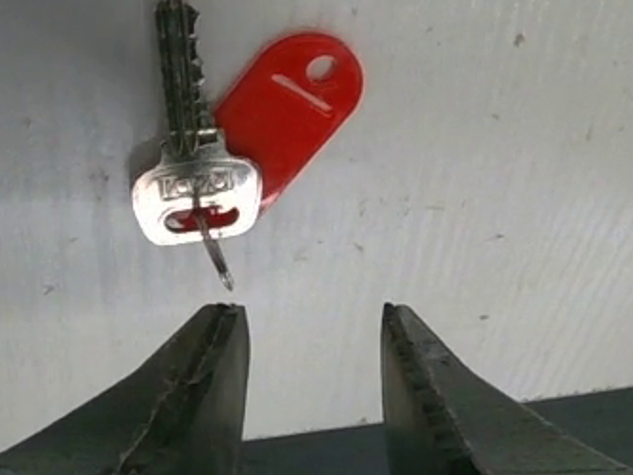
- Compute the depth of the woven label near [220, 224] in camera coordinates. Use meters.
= no woven label visible
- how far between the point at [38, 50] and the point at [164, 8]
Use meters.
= 0.022
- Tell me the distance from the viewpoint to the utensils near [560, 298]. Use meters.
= utensils not visible
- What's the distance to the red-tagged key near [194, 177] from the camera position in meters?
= 0.159
